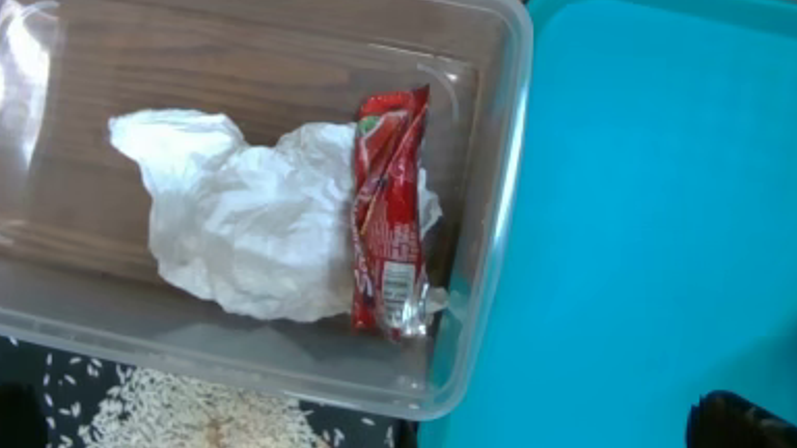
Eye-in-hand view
Query: Hey, how wide's the red wrapper?
Result: ~1.3 in
Query: Length of the red wrapper?
Result: ~5.0 in
